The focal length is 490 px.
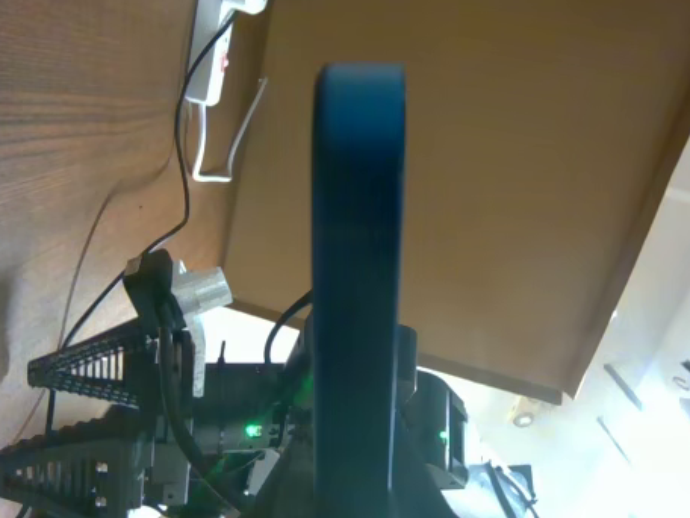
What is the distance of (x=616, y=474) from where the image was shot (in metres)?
2.741

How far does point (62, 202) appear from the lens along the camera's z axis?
33.8 centimetres

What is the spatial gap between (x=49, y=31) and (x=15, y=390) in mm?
231

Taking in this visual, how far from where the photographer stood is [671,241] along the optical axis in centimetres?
236.7

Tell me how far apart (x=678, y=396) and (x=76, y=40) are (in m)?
2.842

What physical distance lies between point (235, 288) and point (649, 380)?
2.468 m

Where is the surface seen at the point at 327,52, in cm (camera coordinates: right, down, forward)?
(-3.1, -36.9, 88.1)

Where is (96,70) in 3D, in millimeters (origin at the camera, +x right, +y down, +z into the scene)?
(-169, -128, 338)

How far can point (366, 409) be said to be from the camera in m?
0.060

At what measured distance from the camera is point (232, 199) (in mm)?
917

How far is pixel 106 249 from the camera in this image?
0.428 meters

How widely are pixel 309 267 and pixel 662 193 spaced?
678 mm

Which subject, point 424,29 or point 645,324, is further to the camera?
point 645,324

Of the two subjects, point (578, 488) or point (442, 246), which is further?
point (578, 488)

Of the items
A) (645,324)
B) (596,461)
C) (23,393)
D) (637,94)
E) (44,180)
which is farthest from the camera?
(596,461)

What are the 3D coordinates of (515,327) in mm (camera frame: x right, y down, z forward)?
(347, 140, 987)

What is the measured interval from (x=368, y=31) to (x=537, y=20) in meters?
0.296

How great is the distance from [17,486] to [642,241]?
996 millimetres

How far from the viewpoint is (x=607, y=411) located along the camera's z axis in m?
2.811

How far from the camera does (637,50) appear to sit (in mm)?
838

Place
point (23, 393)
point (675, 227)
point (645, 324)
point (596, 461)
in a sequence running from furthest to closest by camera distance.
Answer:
point (596, 461) > point (645, 324) > point (675, 227) > point (23, 393)

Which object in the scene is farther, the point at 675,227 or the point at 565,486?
the point at 565,486

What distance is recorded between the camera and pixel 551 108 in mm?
872
